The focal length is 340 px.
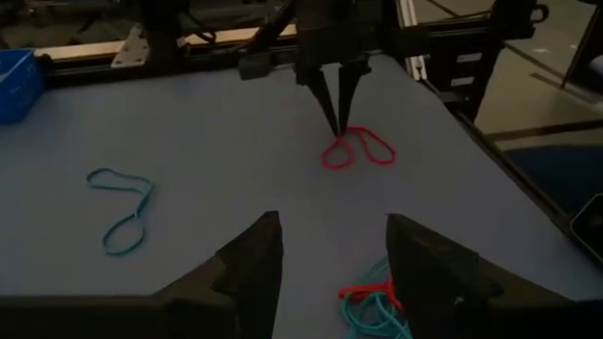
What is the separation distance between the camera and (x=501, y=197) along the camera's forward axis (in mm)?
305

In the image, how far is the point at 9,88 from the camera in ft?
1.38

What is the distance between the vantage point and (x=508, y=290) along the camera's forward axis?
0.196 ft

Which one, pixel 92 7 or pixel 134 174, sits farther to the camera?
pixel 92 7

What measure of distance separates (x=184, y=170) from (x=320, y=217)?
0.508ft

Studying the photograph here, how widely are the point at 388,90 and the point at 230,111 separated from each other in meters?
0.21

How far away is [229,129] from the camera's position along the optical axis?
40.6 cm

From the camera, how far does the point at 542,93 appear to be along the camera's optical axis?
2029 millimetres

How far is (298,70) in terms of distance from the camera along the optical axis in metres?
0.33

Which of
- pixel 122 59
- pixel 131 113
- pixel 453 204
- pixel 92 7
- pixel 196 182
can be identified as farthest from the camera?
pixel 92 7

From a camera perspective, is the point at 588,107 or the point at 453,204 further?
the point at 588,107

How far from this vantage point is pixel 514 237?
272 millimetres

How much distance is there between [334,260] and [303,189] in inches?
3.29

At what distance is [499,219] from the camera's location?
28.6cm

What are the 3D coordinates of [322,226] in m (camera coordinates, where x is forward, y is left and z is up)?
(0.290, -0.018, -0.049)

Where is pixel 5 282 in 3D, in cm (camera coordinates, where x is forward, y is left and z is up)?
(26.1, 22.8, -8.7)

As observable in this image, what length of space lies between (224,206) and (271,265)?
9.27 inches
